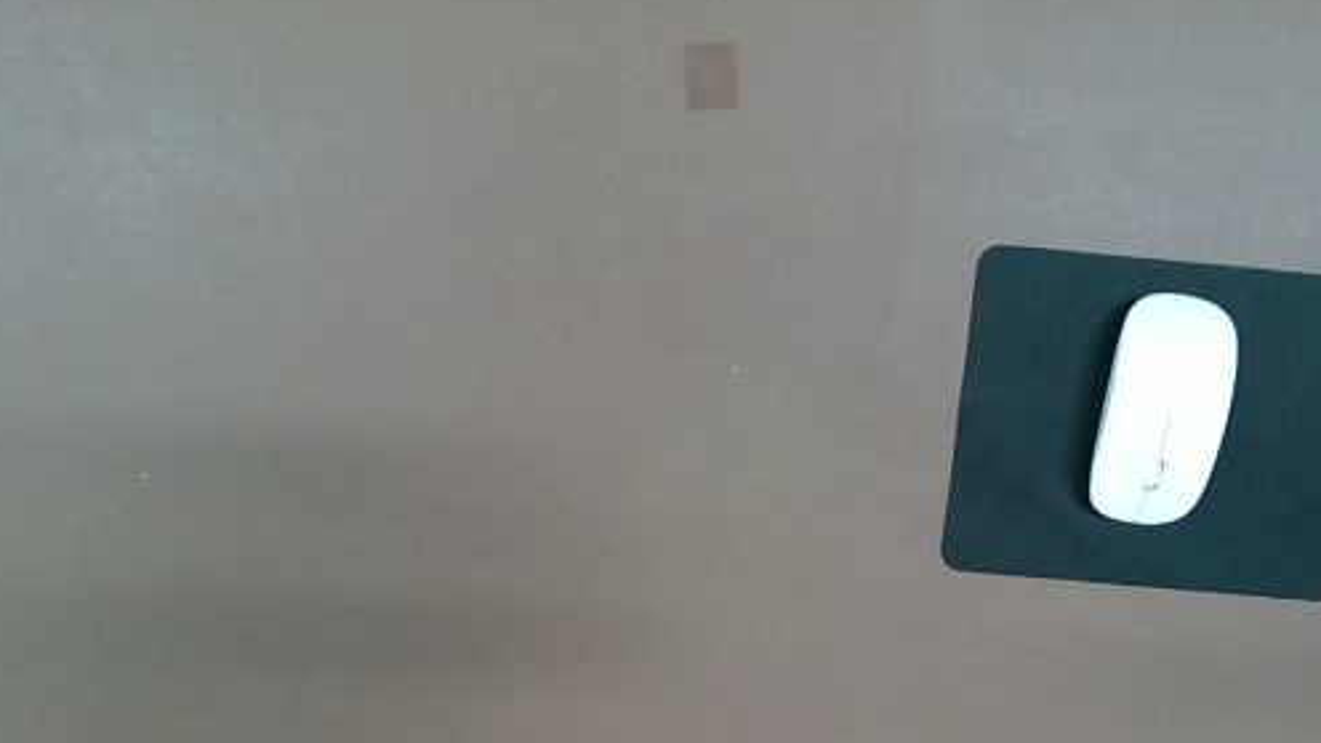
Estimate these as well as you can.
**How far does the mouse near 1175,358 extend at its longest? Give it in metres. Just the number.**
0.110

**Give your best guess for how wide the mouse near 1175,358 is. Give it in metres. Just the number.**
0.059

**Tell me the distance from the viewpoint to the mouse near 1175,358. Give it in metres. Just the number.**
0.484

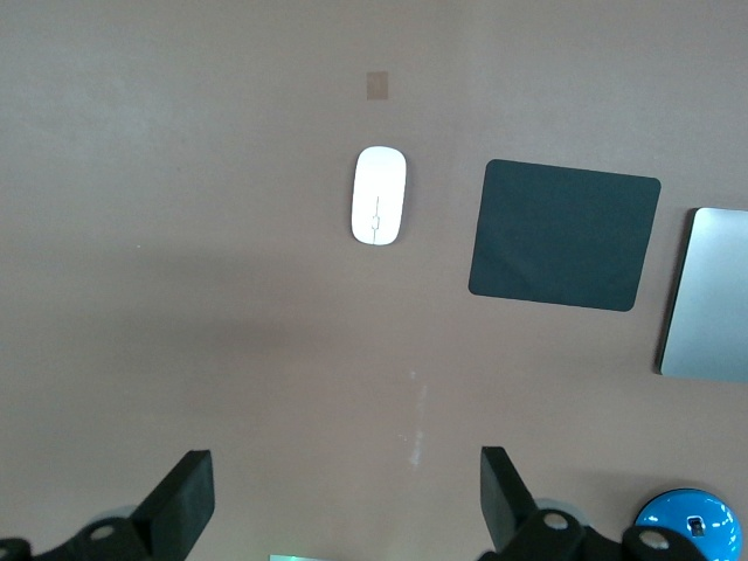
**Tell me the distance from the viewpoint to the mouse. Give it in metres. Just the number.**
0.519

